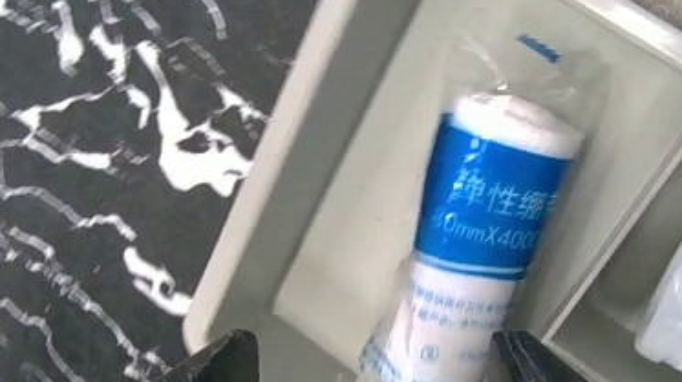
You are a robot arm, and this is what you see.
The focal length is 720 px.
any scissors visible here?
No, there are no scissors in view.
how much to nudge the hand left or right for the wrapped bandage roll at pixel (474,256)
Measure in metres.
Maybe 0.024 metres right.
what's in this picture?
A plastic-wrapped roll with a blue and white label sits in a compartment of a light grey tray, on a black and white marbled surface.
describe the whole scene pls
A pale grey tray with a divider rests on a black surface with white marble-like veins. One compartment holds a roll in clear plastic with Chinese text on its label, and part of a white item shows in the next compartment. Dark gripper tips poke in along the bottom edge.
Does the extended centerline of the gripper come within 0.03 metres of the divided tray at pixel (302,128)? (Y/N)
Y
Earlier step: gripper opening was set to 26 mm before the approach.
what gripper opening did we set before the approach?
26 mm
